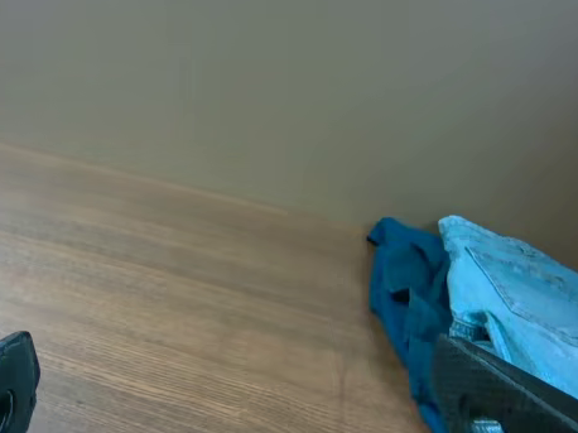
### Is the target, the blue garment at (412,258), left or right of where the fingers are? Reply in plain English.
The lateral correction needed for the blue garment at (412,258) is to the right.

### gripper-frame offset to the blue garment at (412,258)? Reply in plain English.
The hand-frame displacement from the fingertips to the blue garment at (412,258) is 19.0 cm to the right, 17.8 cm down and 32.7 cm forward.

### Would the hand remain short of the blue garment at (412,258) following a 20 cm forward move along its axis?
yes

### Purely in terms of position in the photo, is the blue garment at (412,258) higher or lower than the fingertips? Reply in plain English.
In the photo, the blue garment at (412,258) appears higher than the fingertips.

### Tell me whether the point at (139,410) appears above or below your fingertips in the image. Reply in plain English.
The point at (139,410) appears below the fingertips in the image.

